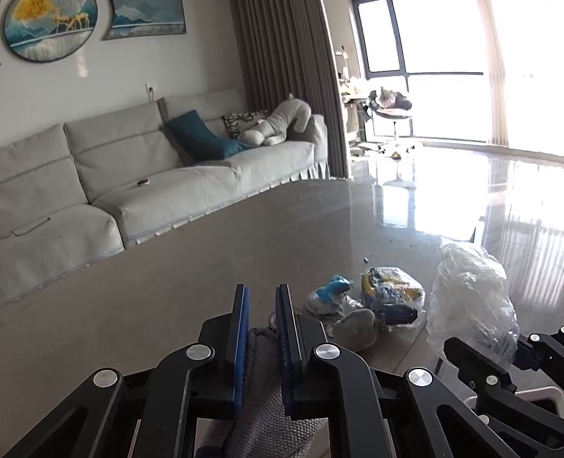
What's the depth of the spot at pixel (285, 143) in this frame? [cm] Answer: 201.5cm
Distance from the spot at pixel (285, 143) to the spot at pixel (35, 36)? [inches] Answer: 78.8in
